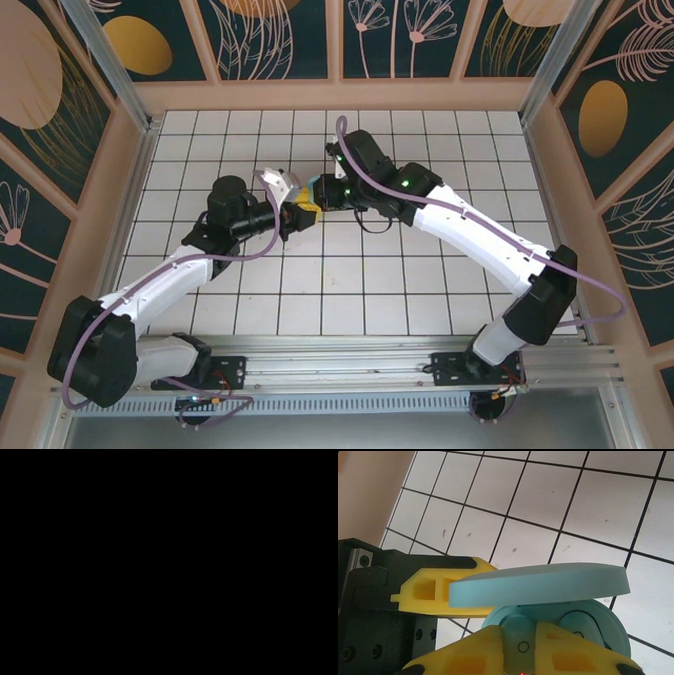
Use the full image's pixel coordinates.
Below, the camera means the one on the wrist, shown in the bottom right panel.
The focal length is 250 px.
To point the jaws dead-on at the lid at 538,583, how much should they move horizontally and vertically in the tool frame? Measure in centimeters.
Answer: 0.5 right, 3.4 up
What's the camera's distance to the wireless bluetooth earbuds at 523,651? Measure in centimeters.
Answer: 8.3
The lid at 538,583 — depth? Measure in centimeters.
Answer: 6.6
